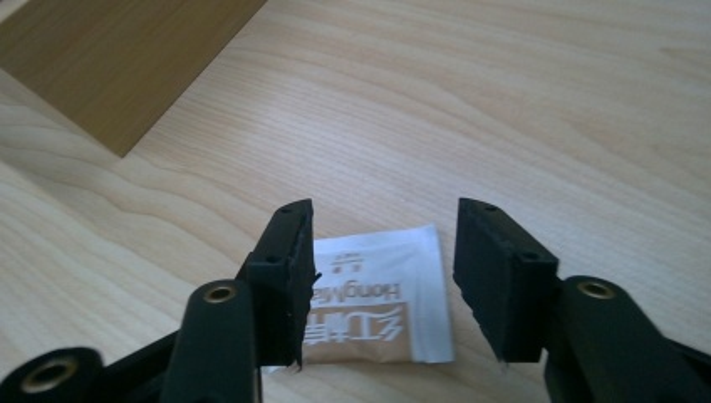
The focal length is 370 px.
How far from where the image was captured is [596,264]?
0.429 feet

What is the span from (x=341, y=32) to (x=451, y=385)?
0.19 m

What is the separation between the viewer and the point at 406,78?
18.7 cm

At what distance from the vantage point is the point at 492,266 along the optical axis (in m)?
0.08

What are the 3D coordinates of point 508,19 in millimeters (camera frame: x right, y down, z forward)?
(82, -97, 193)

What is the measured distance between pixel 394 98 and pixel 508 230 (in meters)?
0.12

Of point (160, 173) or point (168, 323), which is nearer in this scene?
point (168, 323)

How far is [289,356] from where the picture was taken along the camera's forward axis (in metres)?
0.07

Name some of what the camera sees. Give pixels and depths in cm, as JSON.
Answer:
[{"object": "tea box", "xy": [126, 57], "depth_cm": 17.9}]

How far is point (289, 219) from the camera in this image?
0.298ft

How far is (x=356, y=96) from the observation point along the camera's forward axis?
0.614 ft

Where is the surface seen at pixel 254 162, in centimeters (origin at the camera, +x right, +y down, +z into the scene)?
(-5.0, -1.9, 17.9)

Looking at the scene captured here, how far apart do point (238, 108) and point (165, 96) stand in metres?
0.04

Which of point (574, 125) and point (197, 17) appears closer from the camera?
point (574, 125)

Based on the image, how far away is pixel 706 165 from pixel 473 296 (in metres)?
0.12

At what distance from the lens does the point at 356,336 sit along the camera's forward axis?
0.12 metres

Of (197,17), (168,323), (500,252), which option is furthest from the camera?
(197,17)

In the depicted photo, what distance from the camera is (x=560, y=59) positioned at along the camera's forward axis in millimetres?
175
